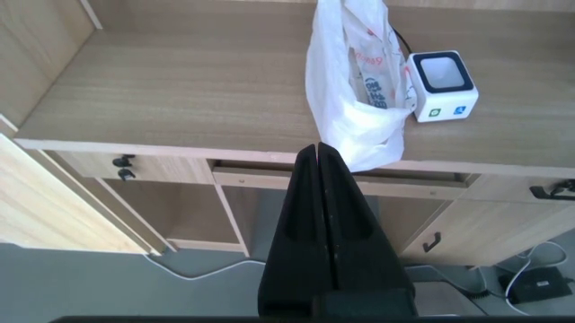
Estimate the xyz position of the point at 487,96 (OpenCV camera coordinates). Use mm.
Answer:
(379, -131, 549)

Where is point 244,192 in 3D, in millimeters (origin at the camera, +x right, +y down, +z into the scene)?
(-129, 83, 921)

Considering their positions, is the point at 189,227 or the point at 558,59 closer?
the point at 558,59

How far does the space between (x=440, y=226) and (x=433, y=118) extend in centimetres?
32.6

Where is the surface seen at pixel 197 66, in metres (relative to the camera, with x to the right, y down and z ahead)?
(-0.179, -0.200, 0.592)

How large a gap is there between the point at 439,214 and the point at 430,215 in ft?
0.136

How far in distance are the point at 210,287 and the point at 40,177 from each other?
0.626 metres

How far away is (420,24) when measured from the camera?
690 millimetres

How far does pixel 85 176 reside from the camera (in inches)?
23.85

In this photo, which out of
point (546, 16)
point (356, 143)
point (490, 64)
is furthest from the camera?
point (546, 16)

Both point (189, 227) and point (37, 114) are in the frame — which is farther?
point (189, 227)

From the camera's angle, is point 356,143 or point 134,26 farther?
point 134,26

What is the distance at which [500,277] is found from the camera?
1011 mm

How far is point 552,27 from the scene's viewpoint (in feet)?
2.262

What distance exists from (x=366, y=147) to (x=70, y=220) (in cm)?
78.0

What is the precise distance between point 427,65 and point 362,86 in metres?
0.114

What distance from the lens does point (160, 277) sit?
102.7cm

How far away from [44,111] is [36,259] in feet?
2.839

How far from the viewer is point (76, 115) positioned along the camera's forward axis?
51.2cm

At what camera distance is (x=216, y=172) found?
55.6 cm

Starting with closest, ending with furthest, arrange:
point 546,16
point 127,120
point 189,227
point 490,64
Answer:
point 127,120
point 490,64
point 546,16
point 189,227

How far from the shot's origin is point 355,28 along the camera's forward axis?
59.1 cm

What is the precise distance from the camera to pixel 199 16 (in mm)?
705
